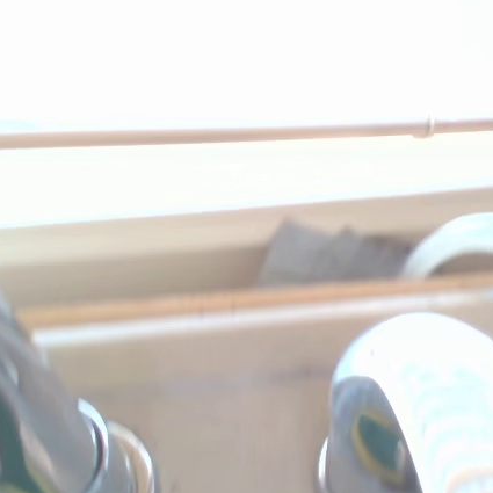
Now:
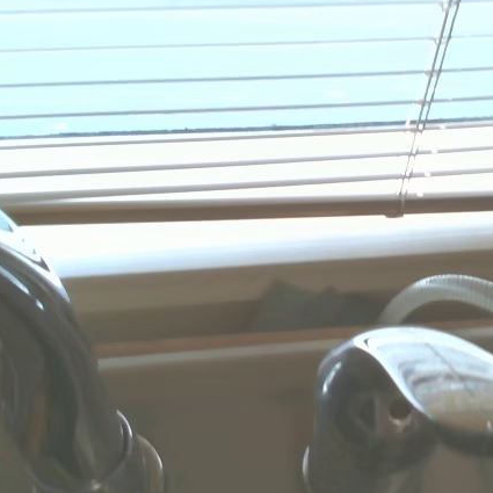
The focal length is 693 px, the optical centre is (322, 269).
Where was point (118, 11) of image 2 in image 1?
out of view
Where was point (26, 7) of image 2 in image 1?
out of view
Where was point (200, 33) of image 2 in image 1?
out of view
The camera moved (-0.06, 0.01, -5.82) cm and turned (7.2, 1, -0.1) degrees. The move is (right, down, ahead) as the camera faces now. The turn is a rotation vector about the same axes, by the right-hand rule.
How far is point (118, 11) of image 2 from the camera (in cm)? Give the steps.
In image 1: out of view, so can't triangulate
Depth ≈ 43.3 cm
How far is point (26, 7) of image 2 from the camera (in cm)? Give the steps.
In image 1: out of view, so can't triangulate
Depth ≈ 43.3 cm
